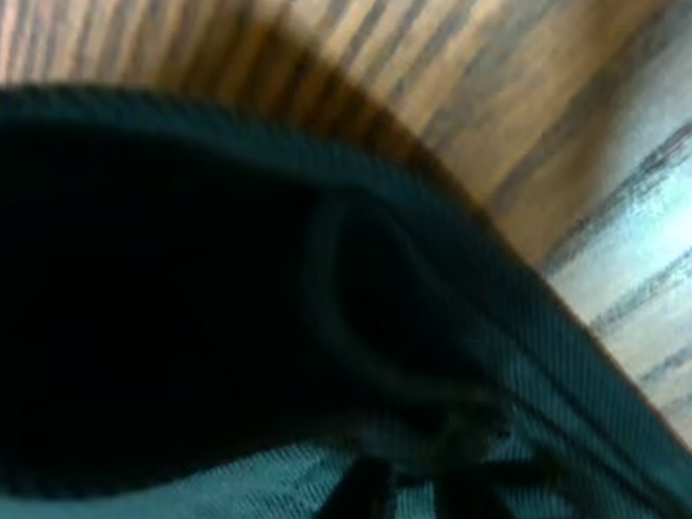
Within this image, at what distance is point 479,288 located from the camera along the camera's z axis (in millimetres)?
75

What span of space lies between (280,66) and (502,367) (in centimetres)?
4.7

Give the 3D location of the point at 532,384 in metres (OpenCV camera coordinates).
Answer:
(0.025, 0.017, 0.083)

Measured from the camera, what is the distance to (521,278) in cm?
7.4

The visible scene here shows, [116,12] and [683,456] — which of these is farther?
[683,456]

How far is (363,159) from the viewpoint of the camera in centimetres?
6.5

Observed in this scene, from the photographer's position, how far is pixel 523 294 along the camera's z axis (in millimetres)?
75

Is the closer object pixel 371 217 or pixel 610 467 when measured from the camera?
pixel 371 217

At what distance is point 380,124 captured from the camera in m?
0.066

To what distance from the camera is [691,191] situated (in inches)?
2.42

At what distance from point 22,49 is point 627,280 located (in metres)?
0.074

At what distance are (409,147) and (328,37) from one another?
0.047ft

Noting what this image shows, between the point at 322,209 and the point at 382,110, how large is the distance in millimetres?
12

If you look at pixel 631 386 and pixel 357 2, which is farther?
pixel 631 386

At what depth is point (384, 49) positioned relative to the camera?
0.197ft

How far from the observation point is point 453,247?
0.071 m

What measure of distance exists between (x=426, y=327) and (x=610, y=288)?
0.076ft

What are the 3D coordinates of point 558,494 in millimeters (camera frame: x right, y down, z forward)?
(33, 37, 95)

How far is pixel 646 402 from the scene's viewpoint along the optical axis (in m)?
0.086

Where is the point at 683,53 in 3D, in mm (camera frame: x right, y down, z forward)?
(30, -18, 52)

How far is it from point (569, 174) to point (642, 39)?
1.6 centimetres
